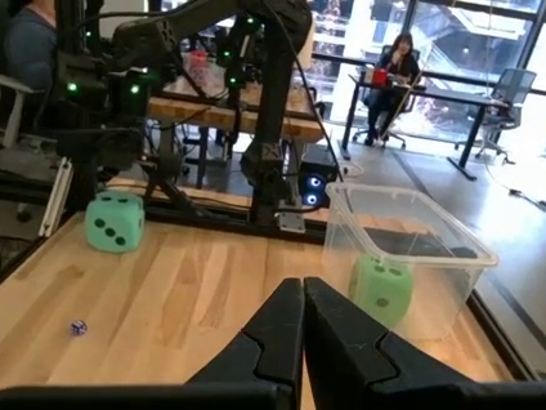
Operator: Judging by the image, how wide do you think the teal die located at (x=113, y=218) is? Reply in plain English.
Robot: Best guess: 91 mm.
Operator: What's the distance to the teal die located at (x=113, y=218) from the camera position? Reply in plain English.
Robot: The camera is 676 mm from the teal die located at (x=113, y=218).
